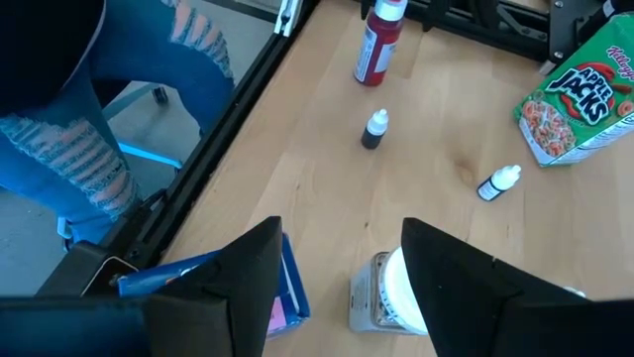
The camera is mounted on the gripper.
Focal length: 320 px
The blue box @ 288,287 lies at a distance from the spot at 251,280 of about 7.0cm.
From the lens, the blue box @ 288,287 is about 13.5cm away.
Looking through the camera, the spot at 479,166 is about 32.6cm away.
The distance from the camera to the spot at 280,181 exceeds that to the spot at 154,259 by 4.1cm.
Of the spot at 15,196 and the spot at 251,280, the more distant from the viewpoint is the spot at 15,196.
